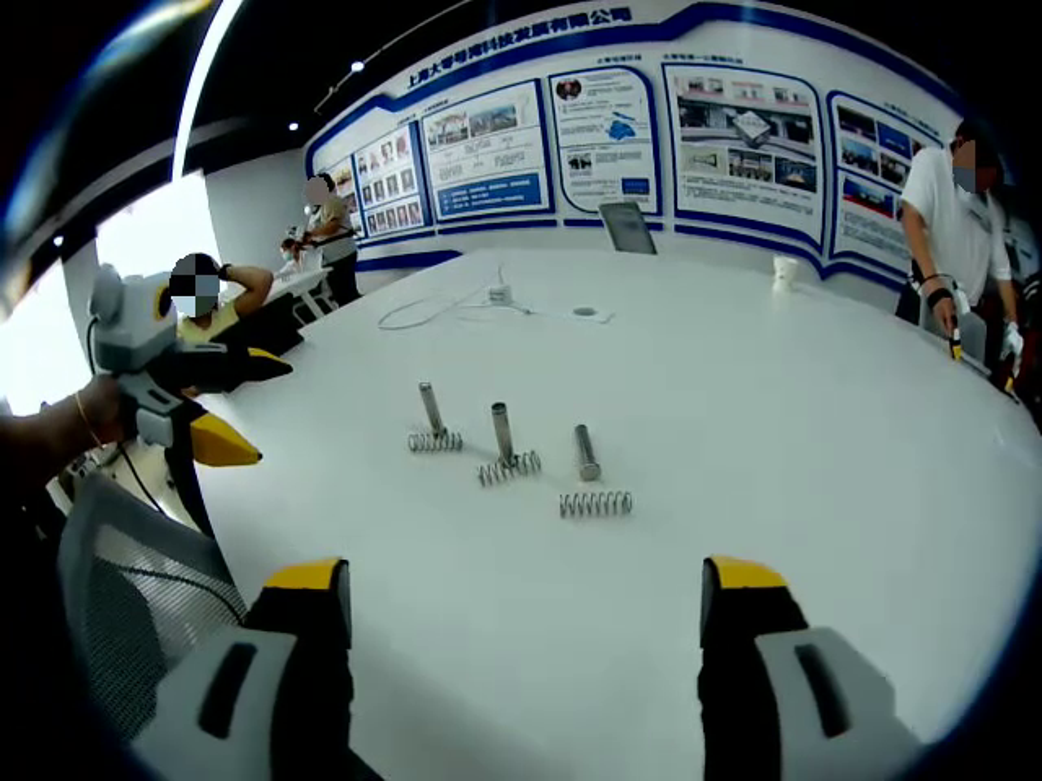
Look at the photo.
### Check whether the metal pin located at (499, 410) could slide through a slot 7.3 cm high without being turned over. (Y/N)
Y

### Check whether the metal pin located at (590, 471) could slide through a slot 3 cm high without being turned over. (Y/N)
Y

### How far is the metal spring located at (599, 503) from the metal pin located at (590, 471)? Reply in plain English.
The 3D distance between the metal spring located at (599, 503) and the metal pin located at (590, 471) comes to 3.0 cm.

